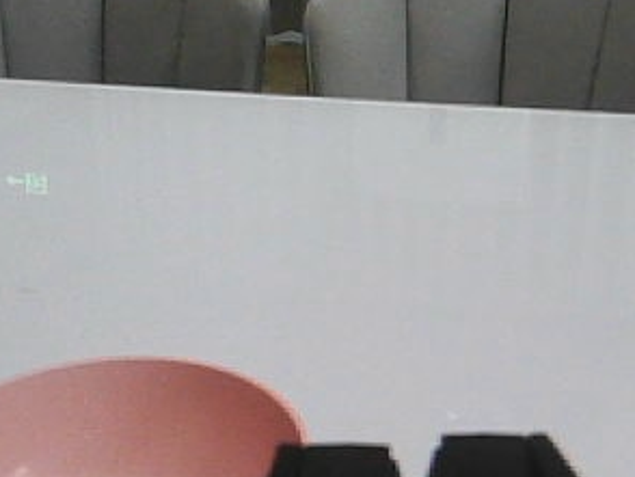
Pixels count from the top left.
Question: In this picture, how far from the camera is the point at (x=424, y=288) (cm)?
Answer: It's 59.1 centimetres away.

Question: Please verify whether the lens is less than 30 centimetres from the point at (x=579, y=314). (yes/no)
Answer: No.

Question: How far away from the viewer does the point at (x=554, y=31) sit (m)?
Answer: Maybe 1.291 metres.

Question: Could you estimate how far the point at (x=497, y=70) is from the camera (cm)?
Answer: Somewhere near 133.3 centimetres.

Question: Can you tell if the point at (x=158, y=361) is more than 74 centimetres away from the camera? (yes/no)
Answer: No.

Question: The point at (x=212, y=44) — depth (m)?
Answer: Close to 1.334 metres.

